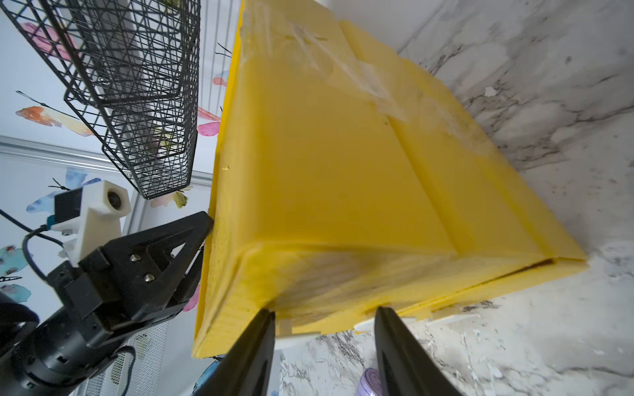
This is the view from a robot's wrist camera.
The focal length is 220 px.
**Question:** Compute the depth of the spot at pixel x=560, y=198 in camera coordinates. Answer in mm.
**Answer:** I'd estimate 167 mm.

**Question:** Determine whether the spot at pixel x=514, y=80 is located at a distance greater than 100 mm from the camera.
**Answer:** yes

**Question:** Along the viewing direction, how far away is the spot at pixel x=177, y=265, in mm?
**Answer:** Around 186 mm.

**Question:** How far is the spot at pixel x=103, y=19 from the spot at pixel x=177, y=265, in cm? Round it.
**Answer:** 29 cm

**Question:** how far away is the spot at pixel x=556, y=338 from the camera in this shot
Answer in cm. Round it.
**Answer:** I'd say 16 cm.

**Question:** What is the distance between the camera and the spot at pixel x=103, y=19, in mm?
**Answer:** Maybe 258 mm.

